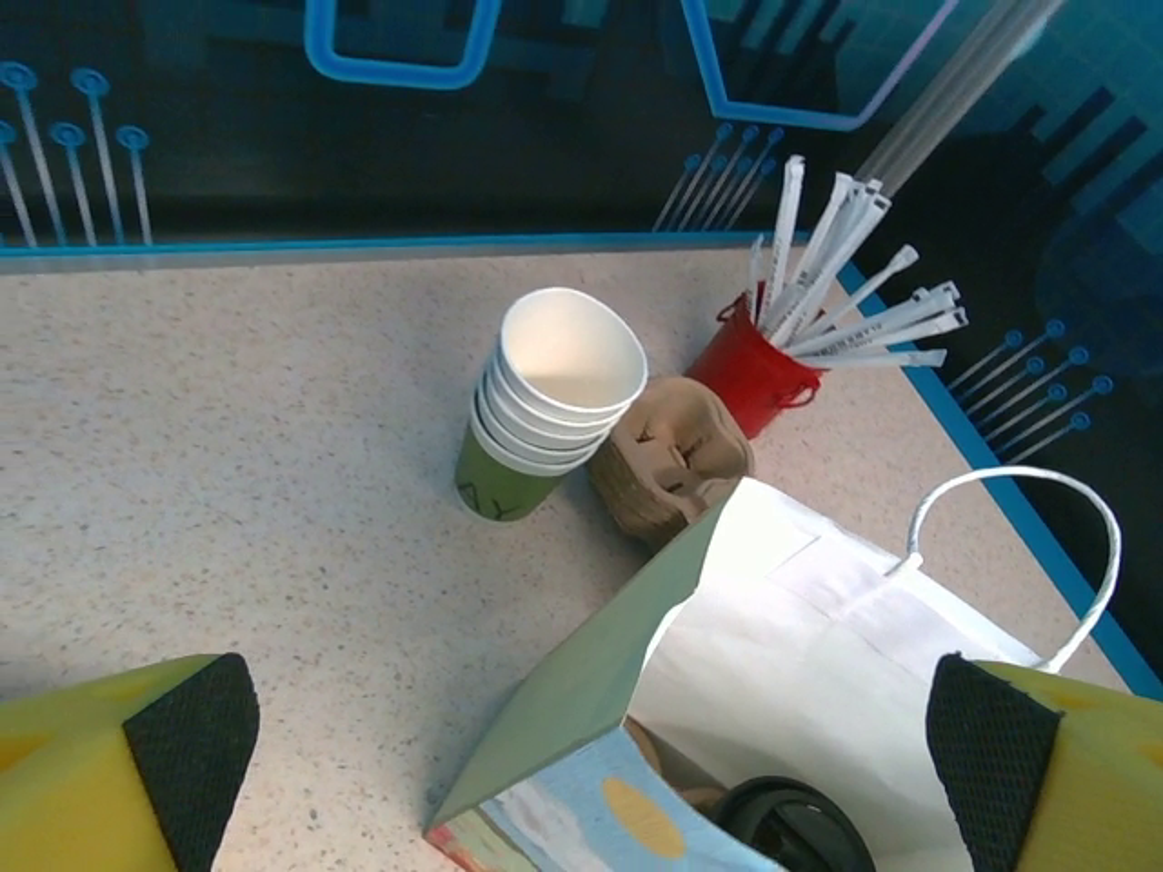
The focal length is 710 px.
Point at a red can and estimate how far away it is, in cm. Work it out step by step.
Location: (753, 376)
Endpoints: (717, 337), (787, 407)
Apparent span = √((787 − 717)² + (407 − 337)²) = 99 px
True span ≈ 8.5 cm
Depth = focal length × true span ÷ apparent span = 710 × 8.5 ÷ 99 = 61.0 cm
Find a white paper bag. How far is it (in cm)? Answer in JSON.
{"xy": [793, 667], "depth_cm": 33.3}
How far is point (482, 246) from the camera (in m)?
0.682
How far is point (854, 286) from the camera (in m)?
0.899
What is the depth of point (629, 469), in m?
0.478
